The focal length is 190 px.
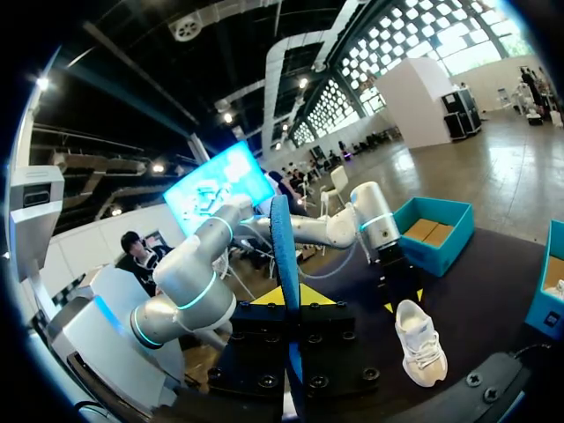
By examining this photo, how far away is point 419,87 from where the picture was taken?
3.238 m

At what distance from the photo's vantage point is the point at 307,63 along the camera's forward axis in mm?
4732

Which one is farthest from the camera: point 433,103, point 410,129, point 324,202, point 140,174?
point 410,129

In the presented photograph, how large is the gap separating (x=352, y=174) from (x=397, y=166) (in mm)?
1581

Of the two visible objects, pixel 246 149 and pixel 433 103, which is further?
pixel 433 103

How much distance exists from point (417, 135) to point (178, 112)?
23.080 feet

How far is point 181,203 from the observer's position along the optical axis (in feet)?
5.392

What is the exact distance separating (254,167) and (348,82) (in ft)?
22.102

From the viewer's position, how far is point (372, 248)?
0.477 meters

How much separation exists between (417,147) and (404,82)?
7.104ft

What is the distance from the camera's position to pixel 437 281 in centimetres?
49.4

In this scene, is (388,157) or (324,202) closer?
(324,202)

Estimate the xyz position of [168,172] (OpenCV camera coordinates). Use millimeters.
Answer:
(-4200, -1483, 5049)

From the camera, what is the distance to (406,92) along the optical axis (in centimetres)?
373.6

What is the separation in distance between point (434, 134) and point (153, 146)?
8096mm

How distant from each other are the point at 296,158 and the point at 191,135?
3.960 m

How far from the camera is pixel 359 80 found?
5279mm

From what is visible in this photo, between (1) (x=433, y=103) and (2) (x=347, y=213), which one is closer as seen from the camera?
(2) (x=347, y=213)

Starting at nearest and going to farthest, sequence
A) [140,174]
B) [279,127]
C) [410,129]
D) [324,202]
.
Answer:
1. [324,202]
2. [140,174]
3. [410,129]
4. [279,127]

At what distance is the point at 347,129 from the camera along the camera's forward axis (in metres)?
6.725

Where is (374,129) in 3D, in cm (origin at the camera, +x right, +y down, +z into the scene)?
(318.3, -350.2, 635.2)

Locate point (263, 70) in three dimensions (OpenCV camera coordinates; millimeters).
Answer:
(-913, -4262, 4103)

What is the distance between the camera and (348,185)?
4946mm
